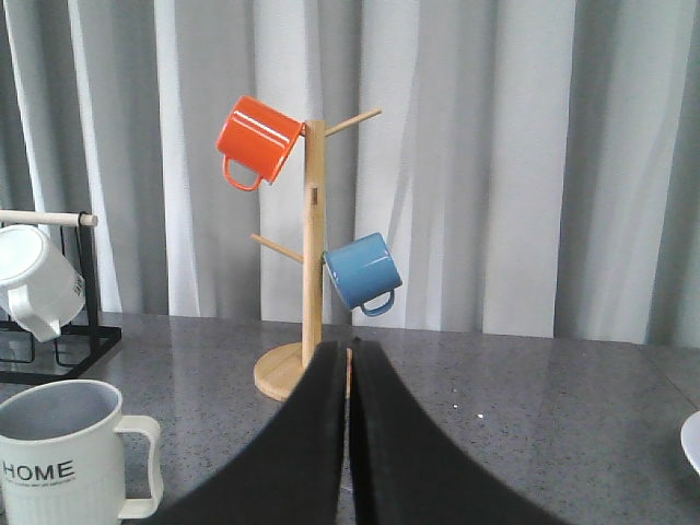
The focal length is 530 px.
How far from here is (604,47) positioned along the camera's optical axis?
64.3 centimetres

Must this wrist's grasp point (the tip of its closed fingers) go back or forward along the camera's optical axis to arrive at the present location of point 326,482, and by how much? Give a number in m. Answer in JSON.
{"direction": "back", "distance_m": 0.053}

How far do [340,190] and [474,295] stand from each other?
0.786 feet

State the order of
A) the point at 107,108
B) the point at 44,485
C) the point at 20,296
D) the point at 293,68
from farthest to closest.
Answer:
the point at 107,108 → the point at 293,68 → the point at 20,296 → the point at 44,485

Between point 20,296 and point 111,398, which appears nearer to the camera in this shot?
point 111,398

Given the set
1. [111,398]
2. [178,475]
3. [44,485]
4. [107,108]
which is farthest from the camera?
[107,108]

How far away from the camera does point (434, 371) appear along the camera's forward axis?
25.19 inches

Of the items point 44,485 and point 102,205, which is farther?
point 102,205

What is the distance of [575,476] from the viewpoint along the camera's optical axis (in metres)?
0.466

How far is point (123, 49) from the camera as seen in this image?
714mm

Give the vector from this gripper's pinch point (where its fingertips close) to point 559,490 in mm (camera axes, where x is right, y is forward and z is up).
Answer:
(170, 331, -167)

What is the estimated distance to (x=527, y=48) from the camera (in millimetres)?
637

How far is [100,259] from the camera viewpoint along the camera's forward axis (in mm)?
778

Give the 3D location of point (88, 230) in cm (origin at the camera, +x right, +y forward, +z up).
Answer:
(-30.9, 62.8, 2.4)

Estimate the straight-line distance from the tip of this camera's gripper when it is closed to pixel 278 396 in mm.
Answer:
475

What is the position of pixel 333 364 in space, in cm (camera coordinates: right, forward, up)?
(-0.4, 10.0, -2.1)

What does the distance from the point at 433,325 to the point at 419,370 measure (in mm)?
131

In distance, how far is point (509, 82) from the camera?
2.145 feet

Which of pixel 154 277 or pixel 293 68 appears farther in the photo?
pixel 154 277

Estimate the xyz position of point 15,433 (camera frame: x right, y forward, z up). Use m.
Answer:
(-0.238, 0.380, -0.129)

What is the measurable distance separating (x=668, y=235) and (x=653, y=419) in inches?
10.73

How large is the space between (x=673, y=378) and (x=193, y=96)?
2.229 feet

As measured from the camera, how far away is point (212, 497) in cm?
6.1

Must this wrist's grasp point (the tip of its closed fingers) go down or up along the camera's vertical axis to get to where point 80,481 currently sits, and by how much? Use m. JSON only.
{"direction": "down", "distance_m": 0.121}

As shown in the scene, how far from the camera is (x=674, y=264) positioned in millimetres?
725

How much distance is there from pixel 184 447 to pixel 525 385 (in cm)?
37.3

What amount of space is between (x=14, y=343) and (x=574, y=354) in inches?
27.94
